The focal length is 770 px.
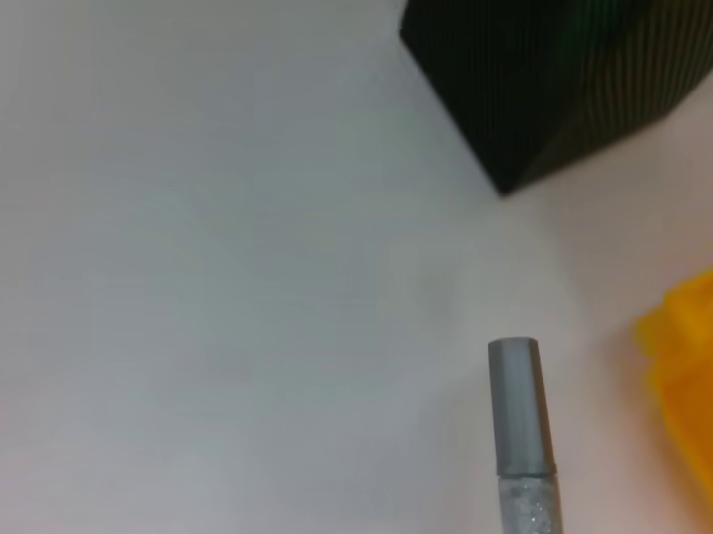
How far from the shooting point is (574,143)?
234mm

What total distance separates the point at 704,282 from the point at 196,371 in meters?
0.143

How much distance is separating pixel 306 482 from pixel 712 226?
16.5 centimetres

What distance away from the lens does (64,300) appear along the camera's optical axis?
0.237m

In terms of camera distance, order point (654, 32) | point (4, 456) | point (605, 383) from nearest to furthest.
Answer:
point (654, 32) < point (4, 456) < point (605, 383)

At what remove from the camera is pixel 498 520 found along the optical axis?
0.234 metres

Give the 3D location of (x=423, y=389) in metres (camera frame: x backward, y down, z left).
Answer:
(-0.244, 0.038, -0.021)

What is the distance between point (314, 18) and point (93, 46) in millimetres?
77

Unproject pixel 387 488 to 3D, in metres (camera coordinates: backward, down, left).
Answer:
(-0.234, 0.066, -0.009)

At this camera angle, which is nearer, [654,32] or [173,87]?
[654,32]

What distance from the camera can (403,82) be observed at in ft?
0.902

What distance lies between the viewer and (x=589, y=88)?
19.4cm

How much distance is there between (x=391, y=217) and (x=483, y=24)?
70 mm

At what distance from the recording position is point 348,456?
0.235 m

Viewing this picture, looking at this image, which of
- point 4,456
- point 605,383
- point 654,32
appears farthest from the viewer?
point 605,383

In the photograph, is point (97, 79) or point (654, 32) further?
point (97, 79)

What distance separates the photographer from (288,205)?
0.256 meters

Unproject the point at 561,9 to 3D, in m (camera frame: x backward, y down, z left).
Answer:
(-0.185, -0.061, -0.049)

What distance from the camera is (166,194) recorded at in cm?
25.2

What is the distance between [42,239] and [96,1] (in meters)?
0.088

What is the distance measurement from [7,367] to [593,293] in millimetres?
186

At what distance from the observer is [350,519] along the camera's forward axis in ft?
0.754
